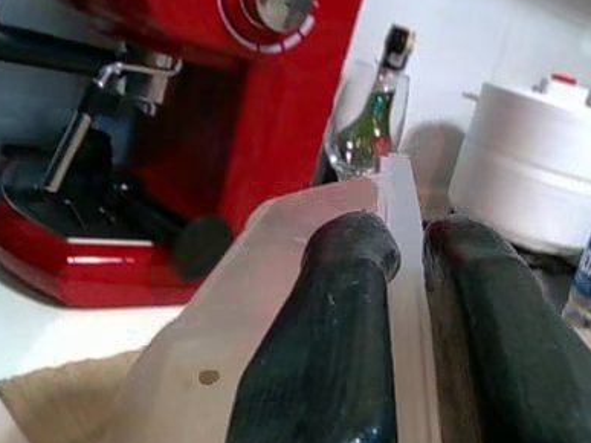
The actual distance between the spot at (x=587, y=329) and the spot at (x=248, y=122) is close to 27.5 cm.
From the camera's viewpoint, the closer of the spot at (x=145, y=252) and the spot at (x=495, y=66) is the spot at (x=145, y=252).
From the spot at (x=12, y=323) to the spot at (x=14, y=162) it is 15.5 cm.
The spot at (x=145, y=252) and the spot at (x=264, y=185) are 10.0 cm apart.
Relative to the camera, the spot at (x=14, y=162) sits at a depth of 50.1 cm.
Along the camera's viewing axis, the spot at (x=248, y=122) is 45.4 cm out.
